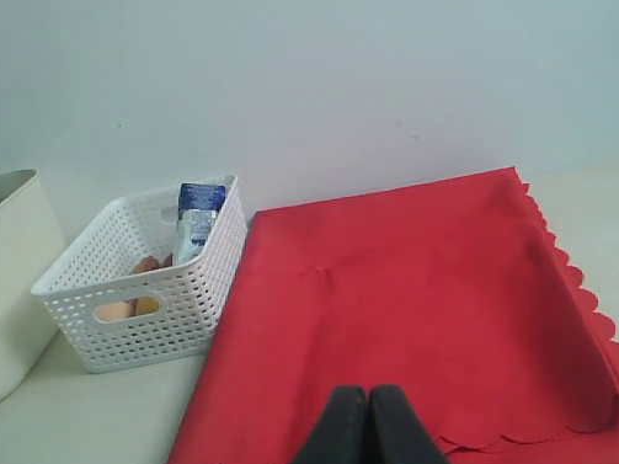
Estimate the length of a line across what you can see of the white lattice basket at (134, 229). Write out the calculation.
Actual span ≈ 17.3 cm
Edge pixels: (41, 301), (239, 258)
Span in pixels = √((239 − 41)² + (301 − 258)²) = 203 px
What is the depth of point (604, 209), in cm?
60.9
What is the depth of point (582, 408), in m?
0.359
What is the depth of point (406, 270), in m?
0.561
